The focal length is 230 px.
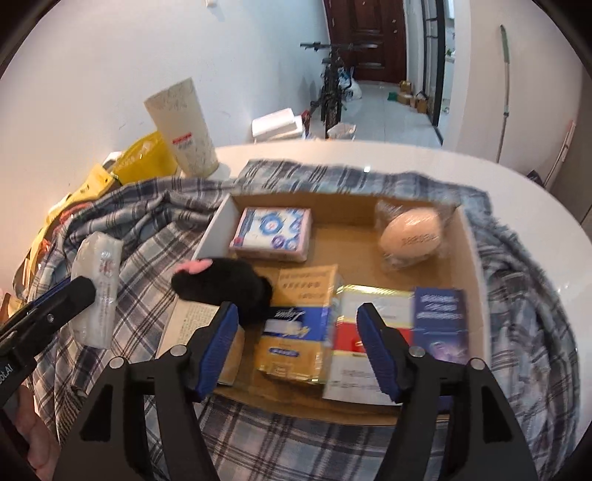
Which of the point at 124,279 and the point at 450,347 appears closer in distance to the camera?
the point at 450,347

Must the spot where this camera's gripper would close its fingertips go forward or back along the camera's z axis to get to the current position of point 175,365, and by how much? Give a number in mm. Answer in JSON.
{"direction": "back", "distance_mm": 68}

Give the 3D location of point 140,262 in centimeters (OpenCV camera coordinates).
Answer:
(-19.4, 2.0, 23.7)

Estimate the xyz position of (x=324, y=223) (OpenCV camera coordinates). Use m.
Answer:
(0.030, -0.025, 0.233)

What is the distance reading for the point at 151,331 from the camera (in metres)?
0.198

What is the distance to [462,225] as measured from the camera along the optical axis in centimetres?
16.4

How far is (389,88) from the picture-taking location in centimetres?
262.6

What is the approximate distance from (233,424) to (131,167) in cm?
38.6

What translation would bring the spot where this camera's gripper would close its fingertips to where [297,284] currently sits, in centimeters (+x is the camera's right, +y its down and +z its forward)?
(0.1, -0.7, 5.0)

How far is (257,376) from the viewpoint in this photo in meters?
0.160

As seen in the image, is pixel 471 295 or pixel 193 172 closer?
pixel 471 295

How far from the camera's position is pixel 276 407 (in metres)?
0.120

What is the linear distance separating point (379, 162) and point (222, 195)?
230 millimetres

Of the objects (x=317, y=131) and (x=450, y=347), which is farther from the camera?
(x=317, y=131)

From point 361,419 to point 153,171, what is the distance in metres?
0.426

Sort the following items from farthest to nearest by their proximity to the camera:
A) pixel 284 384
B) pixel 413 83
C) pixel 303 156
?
pixel 413 83 → pixel 303 156 → pixel 284 384

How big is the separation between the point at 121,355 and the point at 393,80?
420.2 cm

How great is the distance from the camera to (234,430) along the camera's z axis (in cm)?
13.4

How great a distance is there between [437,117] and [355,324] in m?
2.537

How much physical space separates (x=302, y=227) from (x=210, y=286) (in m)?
0.101

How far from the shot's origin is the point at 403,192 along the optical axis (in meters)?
0.254

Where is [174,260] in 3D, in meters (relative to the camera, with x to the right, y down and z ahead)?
(-0.147, 0.016, 0.250)

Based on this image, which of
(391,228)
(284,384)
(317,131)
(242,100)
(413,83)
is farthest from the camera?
(413,83)

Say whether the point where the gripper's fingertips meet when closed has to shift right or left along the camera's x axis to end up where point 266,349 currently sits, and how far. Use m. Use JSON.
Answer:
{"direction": "left", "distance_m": 0.022}

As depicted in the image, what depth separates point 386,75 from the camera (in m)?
2.678

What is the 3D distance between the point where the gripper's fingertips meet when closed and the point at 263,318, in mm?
57

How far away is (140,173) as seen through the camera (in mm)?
302
